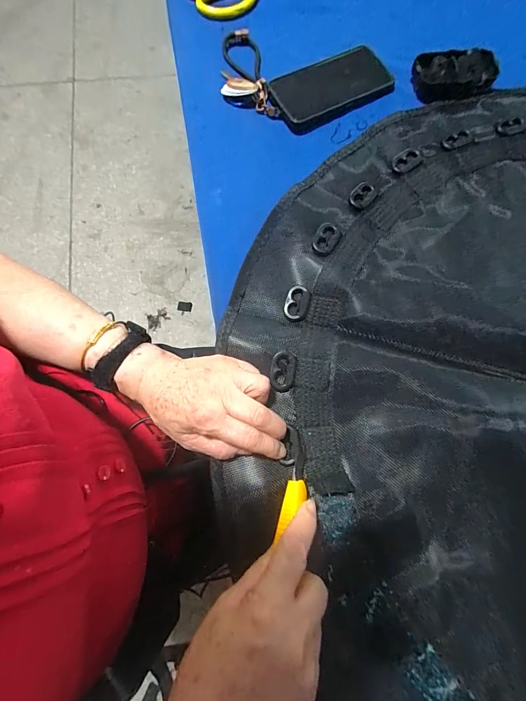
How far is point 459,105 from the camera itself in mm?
443

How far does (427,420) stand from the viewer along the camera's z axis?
0.334 m

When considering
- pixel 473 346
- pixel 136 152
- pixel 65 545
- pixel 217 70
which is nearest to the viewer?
pixel 65 545

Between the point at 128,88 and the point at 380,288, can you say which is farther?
the point at 128,88

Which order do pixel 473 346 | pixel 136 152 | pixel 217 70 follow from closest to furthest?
pixel 473 346 → pixel 217 70 → pixel 136 152

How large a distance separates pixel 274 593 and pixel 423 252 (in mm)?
369

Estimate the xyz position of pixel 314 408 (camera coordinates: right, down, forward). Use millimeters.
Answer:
(54, 60, 333)

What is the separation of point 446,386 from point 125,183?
137.3cm

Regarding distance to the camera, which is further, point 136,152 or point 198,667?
point 136,152

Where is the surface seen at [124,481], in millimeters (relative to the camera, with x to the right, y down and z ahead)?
(-126, 119, 291)

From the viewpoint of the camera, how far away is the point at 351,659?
28.7 cm

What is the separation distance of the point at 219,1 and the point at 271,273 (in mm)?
441

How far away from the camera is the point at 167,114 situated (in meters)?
1.331

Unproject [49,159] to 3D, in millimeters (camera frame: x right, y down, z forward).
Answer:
(-874, -780, 1304)

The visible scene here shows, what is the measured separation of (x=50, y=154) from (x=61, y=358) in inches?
57.23

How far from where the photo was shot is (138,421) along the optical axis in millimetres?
376

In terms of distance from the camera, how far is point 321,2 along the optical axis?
0.482 metres

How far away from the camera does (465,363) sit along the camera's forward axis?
13.85 inches

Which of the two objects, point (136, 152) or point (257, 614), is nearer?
point (257, 614)

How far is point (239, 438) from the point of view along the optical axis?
0.938 ft

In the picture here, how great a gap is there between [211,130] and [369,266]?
0.921 ft

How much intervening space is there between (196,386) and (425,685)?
1.100ft

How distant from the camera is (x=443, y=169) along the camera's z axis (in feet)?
1.343
